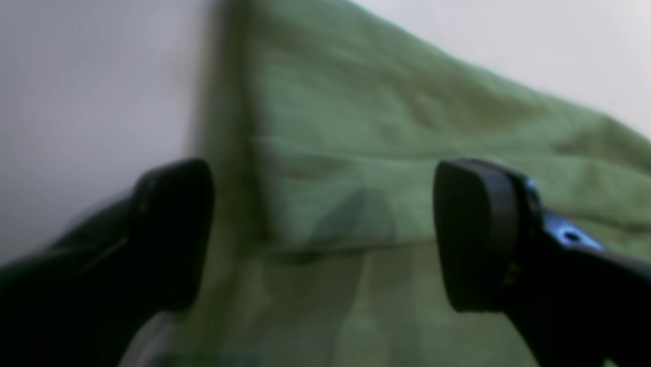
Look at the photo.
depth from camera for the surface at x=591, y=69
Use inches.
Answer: About 9.7in from the camera.
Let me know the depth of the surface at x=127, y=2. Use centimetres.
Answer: That's 11.1cm.
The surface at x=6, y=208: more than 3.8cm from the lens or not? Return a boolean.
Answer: true
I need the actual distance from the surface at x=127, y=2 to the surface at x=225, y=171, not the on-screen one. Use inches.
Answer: Roughly 2.3in in a straight line.
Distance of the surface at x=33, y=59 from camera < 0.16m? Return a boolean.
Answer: true
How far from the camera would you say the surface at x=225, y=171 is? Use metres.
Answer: About 0.106m.
